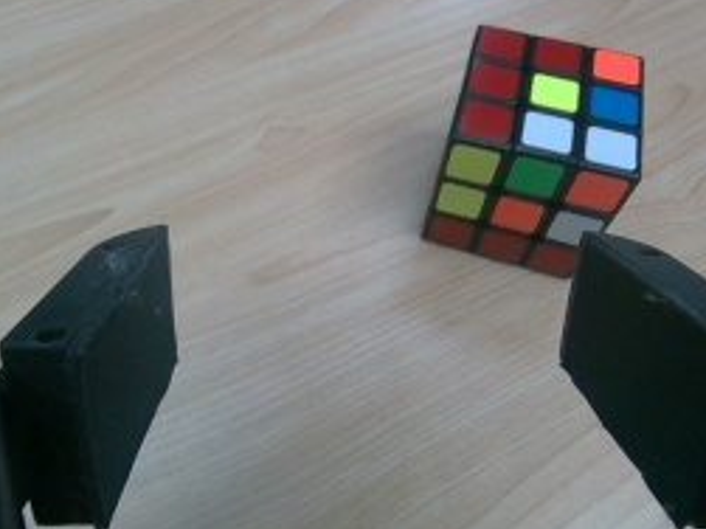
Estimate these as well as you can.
[request] Would the puzzle cube go between two walls 0.98 inches apart?
A. No
B. Yes
[reply] A. No
